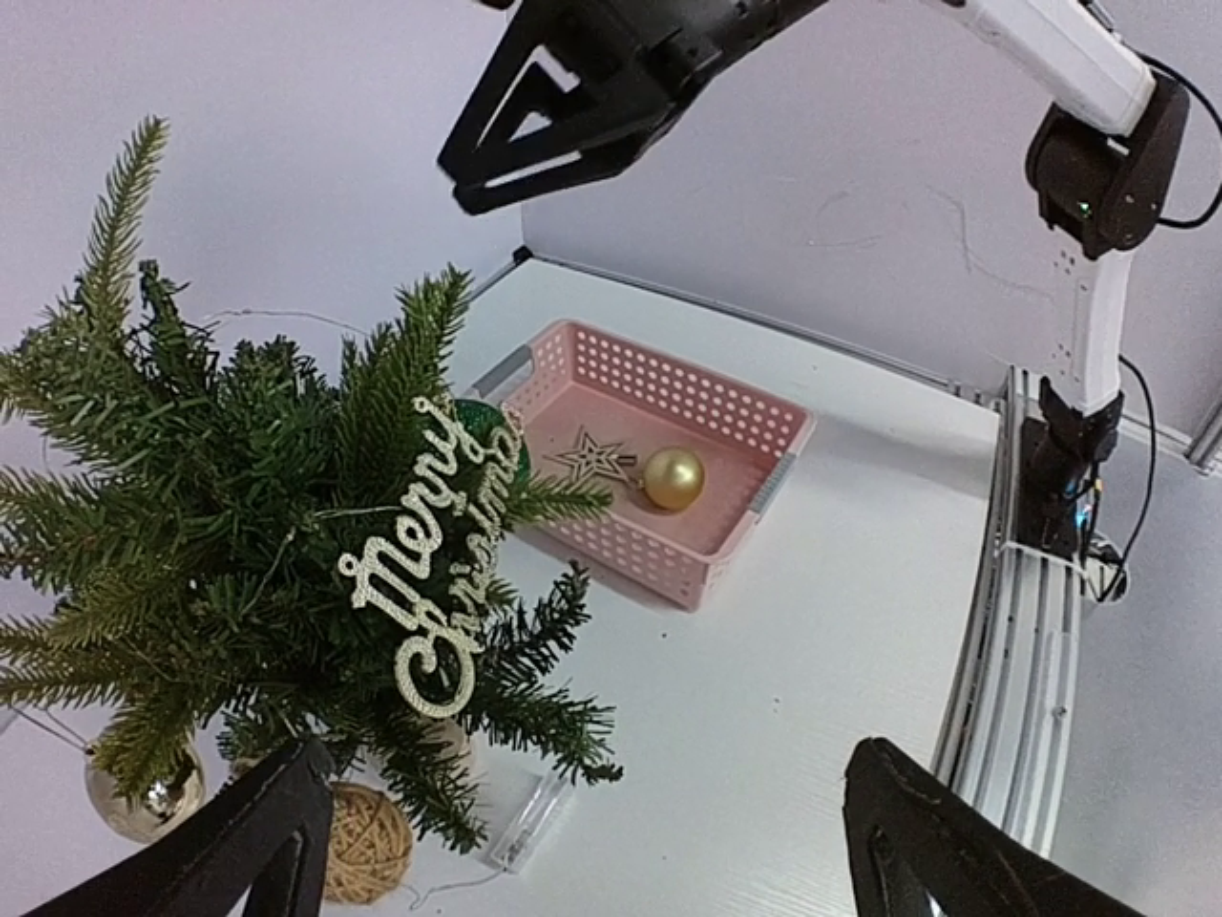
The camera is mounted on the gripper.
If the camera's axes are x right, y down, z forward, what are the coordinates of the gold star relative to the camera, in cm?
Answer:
(0.0, 1.0, 65.6)
